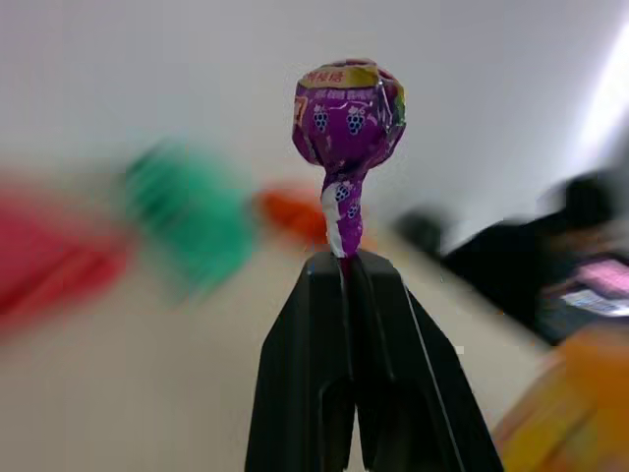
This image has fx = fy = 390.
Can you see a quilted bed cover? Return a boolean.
False
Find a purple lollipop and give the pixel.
346,127
